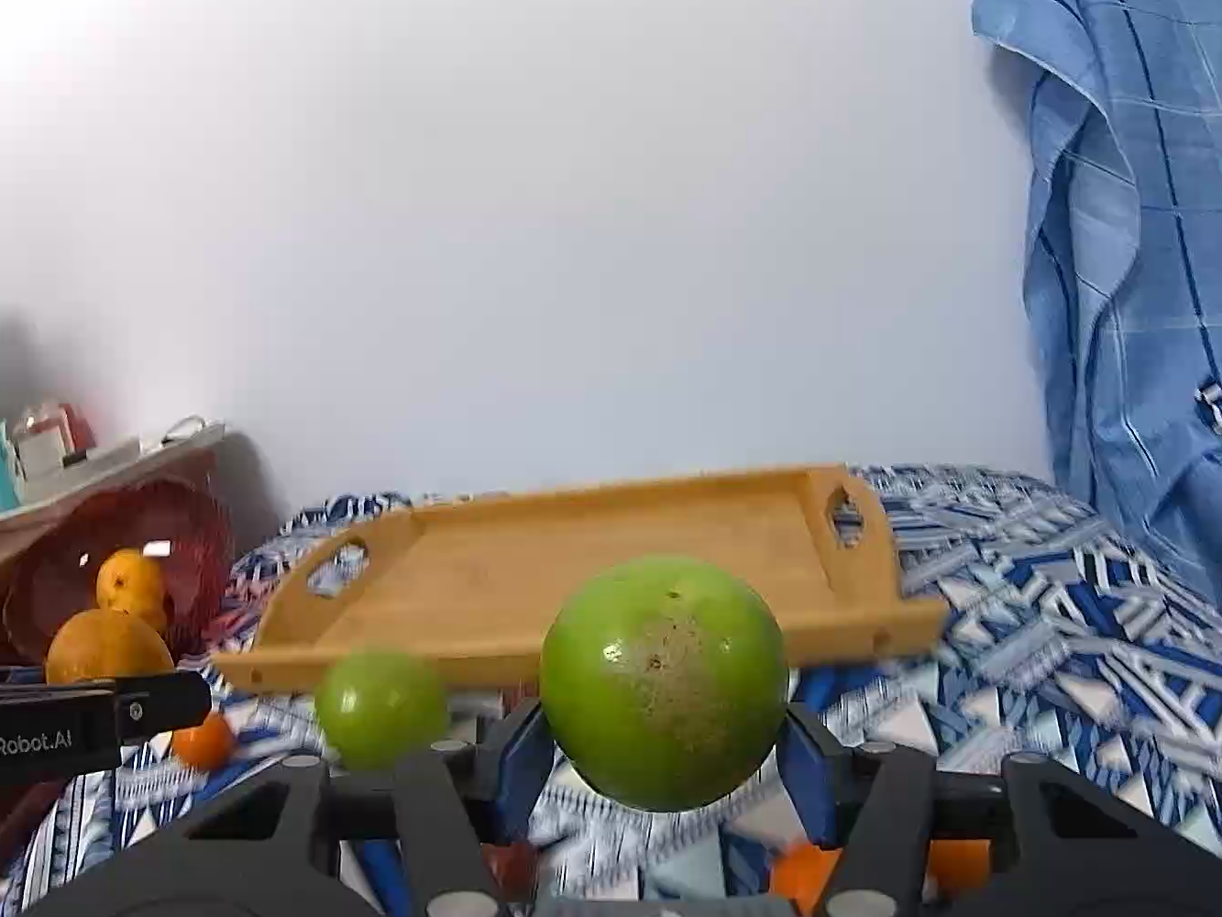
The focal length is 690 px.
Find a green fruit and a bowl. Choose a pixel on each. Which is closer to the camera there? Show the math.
Green fruit: pixel (665, 681), depth ≈ 11.3 cm
Bowl: pixel (188, 524), depth ≈ 47.0 cm
Compare the depths: 11.3 < 47.0
Closer to the camera: green fruit
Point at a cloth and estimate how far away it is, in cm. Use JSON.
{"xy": [1085, 661], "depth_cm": 28.0}
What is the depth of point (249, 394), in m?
0.712
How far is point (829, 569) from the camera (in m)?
0.371
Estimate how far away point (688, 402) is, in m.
0.681
